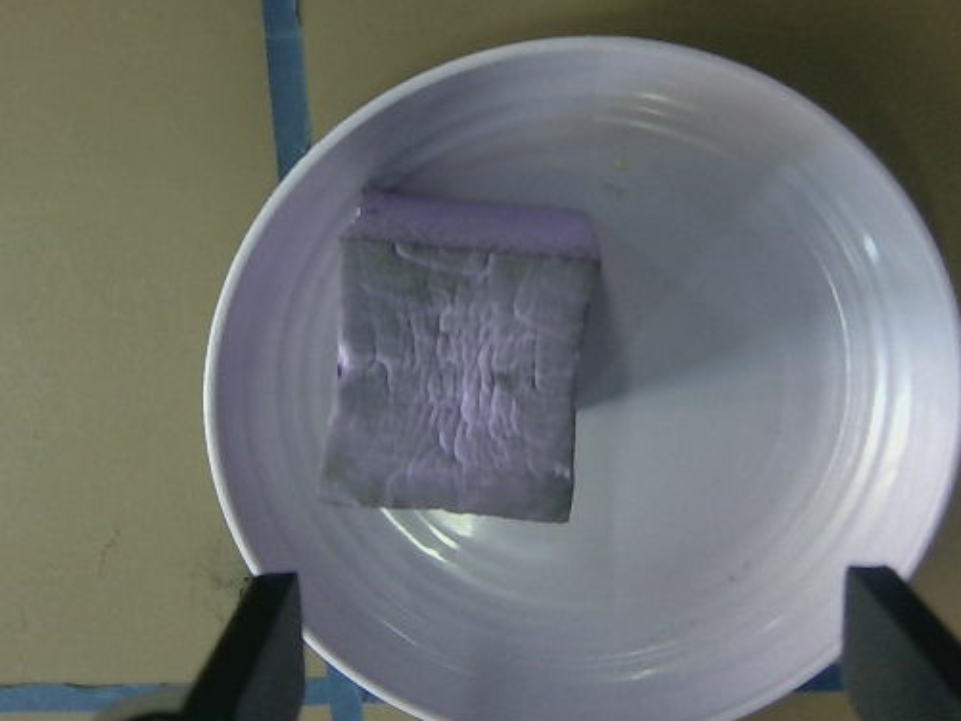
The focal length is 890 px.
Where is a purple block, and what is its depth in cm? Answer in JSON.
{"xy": [463, 378], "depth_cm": 19.8}
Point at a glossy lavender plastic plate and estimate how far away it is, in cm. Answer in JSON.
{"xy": [798, 441], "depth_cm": 25.3}
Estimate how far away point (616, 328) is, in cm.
24.7
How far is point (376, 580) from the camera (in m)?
0.258
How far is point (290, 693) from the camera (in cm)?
13.7
